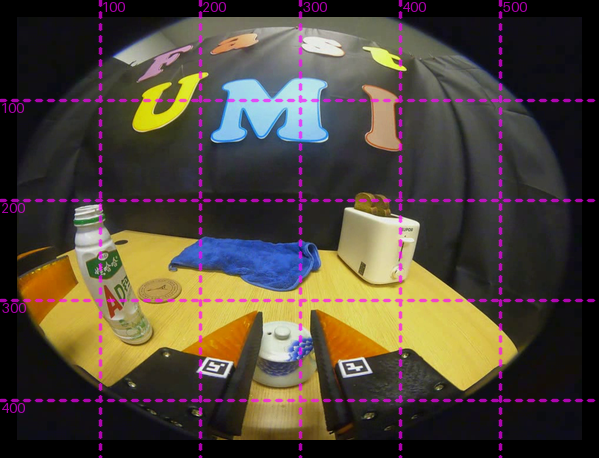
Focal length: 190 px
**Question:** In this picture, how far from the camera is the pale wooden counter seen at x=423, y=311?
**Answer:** Its depth is about 0.266 metres.

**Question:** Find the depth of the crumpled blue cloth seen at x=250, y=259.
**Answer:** The crumpled blue cloth seen at x=250, y=259 sits about 0.422 metres away.

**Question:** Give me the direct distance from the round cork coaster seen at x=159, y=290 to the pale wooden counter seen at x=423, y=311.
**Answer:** Straight line: 0.501 metres.

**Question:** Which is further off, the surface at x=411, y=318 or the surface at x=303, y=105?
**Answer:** The surface at x=303, y=105, I'd say.

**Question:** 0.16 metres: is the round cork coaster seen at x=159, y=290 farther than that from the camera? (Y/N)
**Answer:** Y

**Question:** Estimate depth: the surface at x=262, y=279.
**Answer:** Approximately 0.367 metres.

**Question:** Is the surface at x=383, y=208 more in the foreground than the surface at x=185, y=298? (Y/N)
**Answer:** N

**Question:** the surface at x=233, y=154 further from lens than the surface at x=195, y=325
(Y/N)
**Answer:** Y

